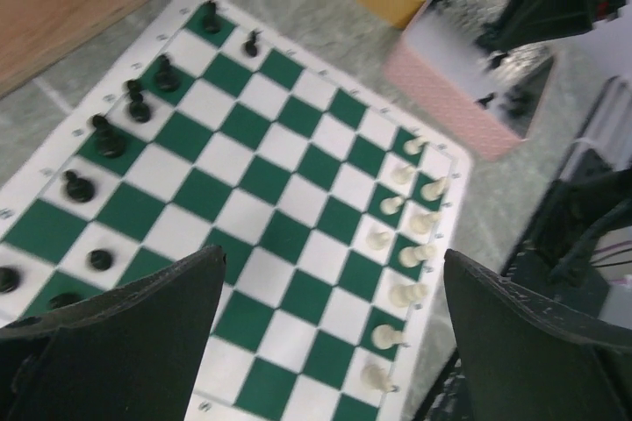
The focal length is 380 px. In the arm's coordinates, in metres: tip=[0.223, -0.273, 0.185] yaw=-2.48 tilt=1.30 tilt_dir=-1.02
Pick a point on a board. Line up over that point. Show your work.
Board: pixel (260, 161)
Spot straight below the gripper: (258, 311)
Gap right in the picture ≈ -0.012 m
Gap up in the picture ≈ 0.125 m
Picture right, in the arm's axes = (cos(yaw), sin(yaw)) = (cos(-2.48), sin(-2.48)) = (-0.789, -0.614)
Picture up, in the arm's axes = (-sin(yaw), cos(yaw)) = (0.614, -0.789)
Move = gap right × picture right + gap up × picture up = -0.012 × (-0.789, -0.614) + 0.125 × (0.614, -0.789) = (0.086, -0.091) m
Target = tip + move = (0.223, -0.273) + (0.086, -0.091) = (0.309, -0.364) m
Length of the move = √(0.086² + (-0.091)²) = 0.125 m
Lined up before moving (within 0.02 m)? 0.125 ≥ 0.02, so no
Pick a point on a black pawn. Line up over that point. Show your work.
Black pawn: pixel (79, 188)
Spot straight below the gripper: (258, 311)
Gap right in the picture ≈ -0.134 m
Gap up in the picture ≈ 0.071 m
Picture right, in the arm's axes = (cos(yaw), sin(yaw)) = (cos(-2.48), sin(-2.48)) = (-0.789, -0.614)
Picture up, in the arm's axes = (-sin(yaw), cos(yaw)) = (0.614, -0.789)
Move = gap right × picture right + gap up × picture up = -0.134 × (-0.789, -0.614) + 0.071 × (0.614, -0.789) = (0.149, 0.026) m
Target = tip + move = (0.223, -0.273) + (0.149, 0.026) = (0.372, -0.247) m
Length of the move = √(0.149² + 0.026²) = 0.151 m
Lined up before moving (within 0.02 m)? 0.151 ≥ 0.02, so no
